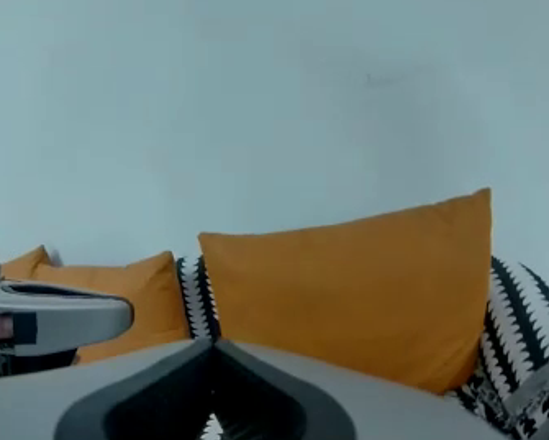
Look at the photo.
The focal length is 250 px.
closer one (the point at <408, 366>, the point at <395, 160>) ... The point at <408, 366>
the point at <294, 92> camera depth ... 483 mm
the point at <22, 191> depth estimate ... 572 mm
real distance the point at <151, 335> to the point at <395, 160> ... 632 mm
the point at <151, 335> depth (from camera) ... 433 mm
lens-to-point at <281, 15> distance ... 428 mm
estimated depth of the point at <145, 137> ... 517 mm
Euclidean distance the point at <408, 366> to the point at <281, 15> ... 706 mm
